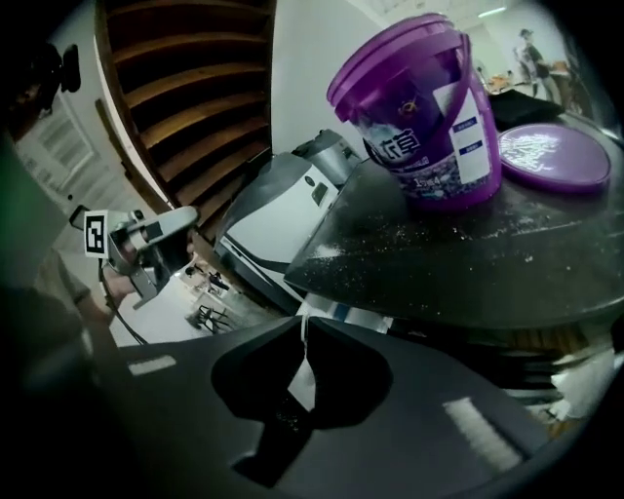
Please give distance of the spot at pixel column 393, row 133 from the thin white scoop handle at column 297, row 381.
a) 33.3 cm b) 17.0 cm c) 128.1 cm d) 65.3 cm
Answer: a) 33.3 cm
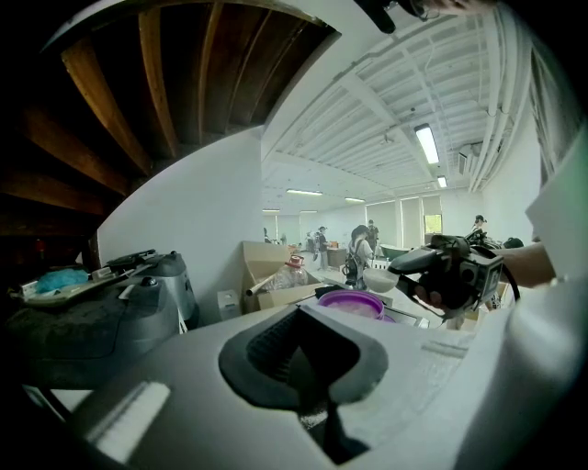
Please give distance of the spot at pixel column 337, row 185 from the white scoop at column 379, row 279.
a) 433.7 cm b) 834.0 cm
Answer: a) 433.7 cm
